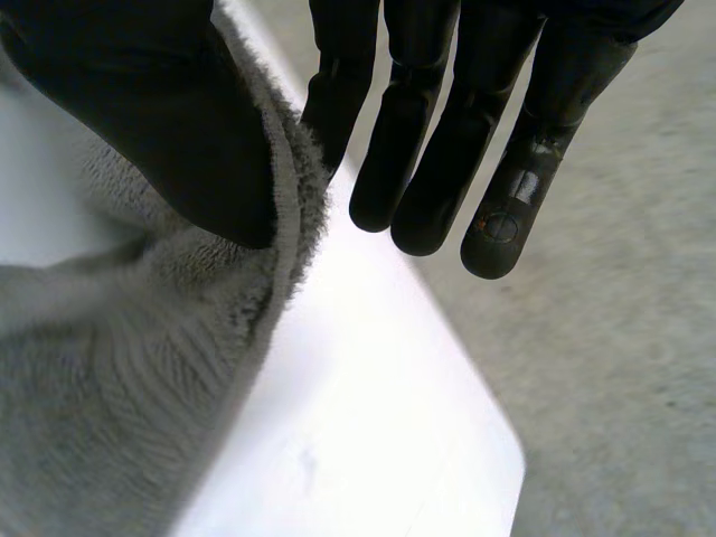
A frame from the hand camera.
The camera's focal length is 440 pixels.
Of point <280, 495> and point <399, 292>, which sits deeper in the scene?
A. point <280, 495> B. point <399, 292>
B.
How far apart, point to point, are point <564, 270> and point <690, 441>?
A. 18.9 inches B. 10.6 inches
B.
point <564, 270> vs point <281, 50>, which is further away
A. point <281, 50> B. point <564, 270>
A.
Which is farther from the spot the photo was taken from, point <352, 458> or point <690, 441>?
A. point <352, 458> B. point <690, 441>
B.
Depth estimate for point <517, 350>, please.
A. 13.3 inches B. 6.9 inches C. 49.1 inches D. 25.5 inches
D.
